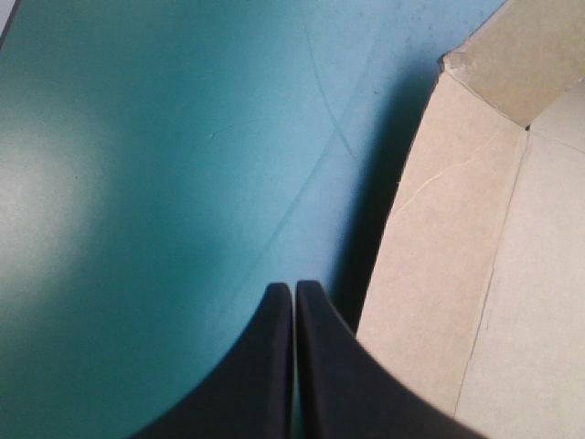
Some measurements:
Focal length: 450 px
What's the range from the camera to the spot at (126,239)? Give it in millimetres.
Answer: 249 millimetres.
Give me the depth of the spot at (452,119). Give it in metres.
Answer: 0.280 metres.
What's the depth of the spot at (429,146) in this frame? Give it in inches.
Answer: 10.7 inches.
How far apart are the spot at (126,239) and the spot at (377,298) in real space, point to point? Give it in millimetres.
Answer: 145 millimetres.
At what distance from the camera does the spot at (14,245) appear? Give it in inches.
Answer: 9.2 inches.
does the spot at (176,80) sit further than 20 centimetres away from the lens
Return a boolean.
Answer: True
